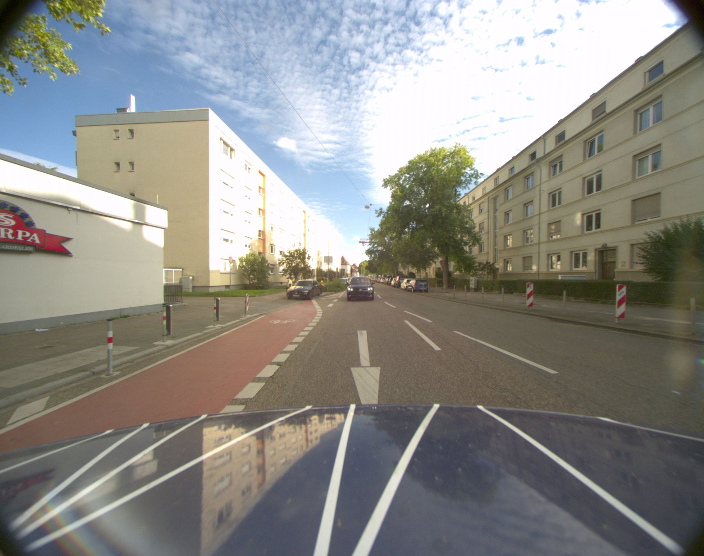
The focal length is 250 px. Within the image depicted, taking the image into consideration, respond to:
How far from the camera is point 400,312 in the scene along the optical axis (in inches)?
461

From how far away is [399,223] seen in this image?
2772 centimetres

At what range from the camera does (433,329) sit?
7920mm

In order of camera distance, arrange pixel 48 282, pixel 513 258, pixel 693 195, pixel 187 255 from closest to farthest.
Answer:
pixel 48 282 < pixel 693 195 < pixel 187 255 < pixel 513 258

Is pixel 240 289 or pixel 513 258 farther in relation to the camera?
pixel 513 258

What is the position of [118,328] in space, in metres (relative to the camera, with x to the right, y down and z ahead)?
(-7.56, 1.52, 7.94)

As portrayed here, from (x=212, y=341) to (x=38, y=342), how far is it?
3.98 metres

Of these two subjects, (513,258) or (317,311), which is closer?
(317,311)

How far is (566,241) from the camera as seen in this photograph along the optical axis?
72.7 feet

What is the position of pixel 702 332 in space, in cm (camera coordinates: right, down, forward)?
(969, 145, 686)

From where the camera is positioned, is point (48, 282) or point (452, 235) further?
point (452, 235)

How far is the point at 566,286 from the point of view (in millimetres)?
14260

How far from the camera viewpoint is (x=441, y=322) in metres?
9.09

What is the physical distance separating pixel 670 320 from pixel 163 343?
15.9 metres

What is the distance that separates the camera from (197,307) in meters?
13.3

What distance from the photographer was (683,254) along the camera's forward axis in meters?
10.5

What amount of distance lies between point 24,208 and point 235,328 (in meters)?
6.11

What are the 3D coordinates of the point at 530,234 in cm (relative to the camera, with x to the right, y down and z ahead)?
(1950, -506, 2715)

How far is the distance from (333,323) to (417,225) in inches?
881

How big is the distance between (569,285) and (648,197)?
8.91m

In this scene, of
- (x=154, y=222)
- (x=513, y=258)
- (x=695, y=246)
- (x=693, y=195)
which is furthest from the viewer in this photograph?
(x=513, y=258)

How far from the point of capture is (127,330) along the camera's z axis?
768 centimetres

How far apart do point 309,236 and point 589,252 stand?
142 feet
